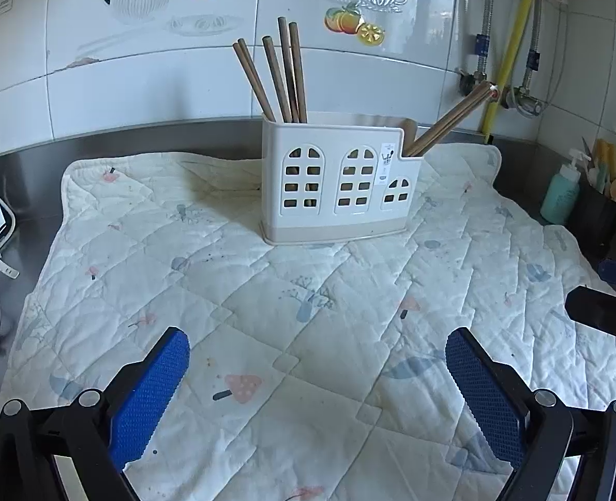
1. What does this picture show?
A white plastic holder with wooden chopsticks stands on a quilted, patterned mat in front of a tiled wall, with two blue-padded gripper fingers in the foreground.
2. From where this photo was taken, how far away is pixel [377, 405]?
approx. 212 millimeters
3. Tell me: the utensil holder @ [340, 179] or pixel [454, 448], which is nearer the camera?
pixel [454, 448]
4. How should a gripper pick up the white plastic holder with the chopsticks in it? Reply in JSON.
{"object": "white plastic chopstick holder", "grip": "close gently on the front and back walls", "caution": "keep it upright so the chopsticks do not fall out"}
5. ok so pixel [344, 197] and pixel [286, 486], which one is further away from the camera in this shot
pixel [344, 197]
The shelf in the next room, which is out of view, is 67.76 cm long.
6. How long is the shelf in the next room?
The shelf in the next room is 67.76 cm long.
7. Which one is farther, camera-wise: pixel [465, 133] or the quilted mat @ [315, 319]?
pixel [465, 133]
